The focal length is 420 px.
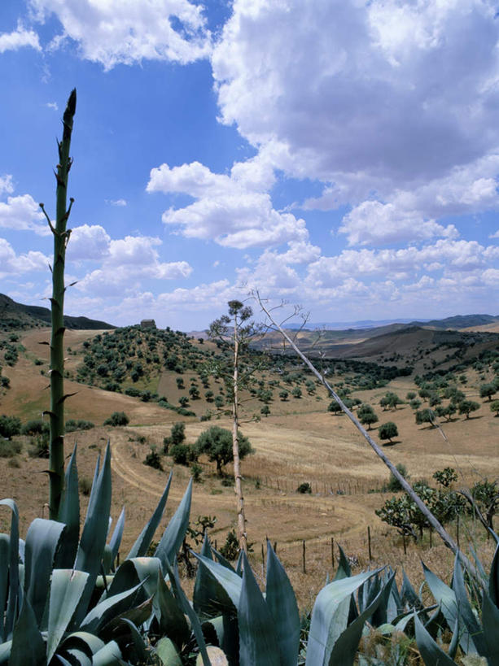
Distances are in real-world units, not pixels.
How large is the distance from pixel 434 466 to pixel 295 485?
12.6 m

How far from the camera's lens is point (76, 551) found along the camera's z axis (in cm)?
252

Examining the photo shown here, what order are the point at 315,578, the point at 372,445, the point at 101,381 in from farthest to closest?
the point at 101,381 → the point at 315,578 → the point at 372,445

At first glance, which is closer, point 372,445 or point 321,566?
point 372,445

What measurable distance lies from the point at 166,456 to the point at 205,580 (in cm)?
3449

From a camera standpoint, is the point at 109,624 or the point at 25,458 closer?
the point at 109,624

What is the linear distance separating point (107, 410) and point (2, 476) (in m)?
32.1

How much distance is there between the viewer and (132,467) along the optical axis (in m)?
30.7

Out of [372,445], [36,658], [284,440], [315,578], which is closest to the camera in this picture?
[36,658]

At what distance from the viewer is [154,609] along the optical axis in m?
2.39

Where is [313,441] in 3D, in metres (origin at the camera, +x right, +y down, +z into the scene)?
(7.06, 11.88, 45.66)

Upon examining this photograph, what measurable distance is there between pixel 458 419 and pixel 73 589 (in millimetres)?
55794

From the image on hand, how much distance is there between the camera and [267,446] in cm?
4191

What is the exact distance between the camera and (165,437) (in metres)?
40.4

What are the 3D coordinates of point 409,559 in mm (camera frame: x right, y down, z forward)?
(4195, 5941, 10883)

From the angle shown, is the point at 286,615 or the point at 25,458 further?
the point at 25,458

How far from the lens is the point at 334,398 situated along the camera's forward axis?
3.08 metres

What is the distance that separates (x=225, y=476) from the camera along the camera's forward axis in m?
32.5

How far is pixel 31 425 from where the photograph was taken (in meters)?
38.0

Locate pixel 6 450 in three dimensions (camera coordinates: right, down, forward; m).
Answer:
(-16.05, 7.81, 27.53)

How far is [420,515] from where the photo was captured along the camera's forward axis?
1717 cm

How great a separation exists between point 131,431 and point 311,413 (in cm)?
3394

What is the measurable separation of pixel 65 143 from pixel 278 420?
61.7 m
